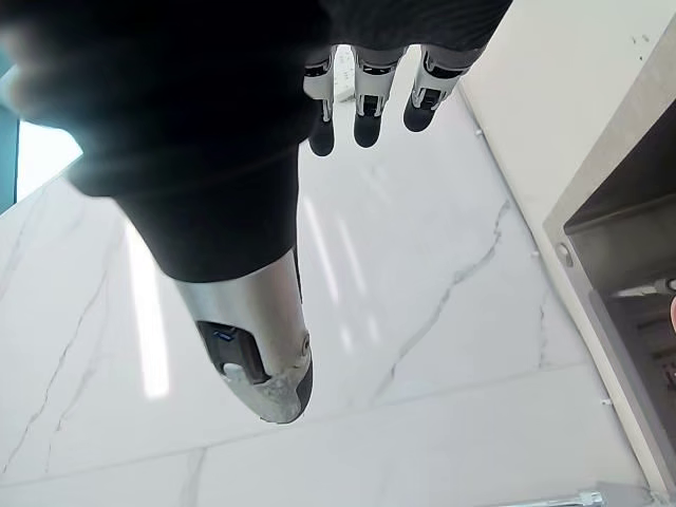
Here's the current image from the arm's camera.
Give me the depth of the spot at pixel (177, 348). [inches] Roughly is fine. Number only.
24

how far is it the spot at pixel (588, 369) to the spot at pixel (177, 348)
[inches] Roughly is fine. Number only.
26

is the spot at pixel (580, 469) behind the spot at pixel (502, 206) depth-wise
Nope.

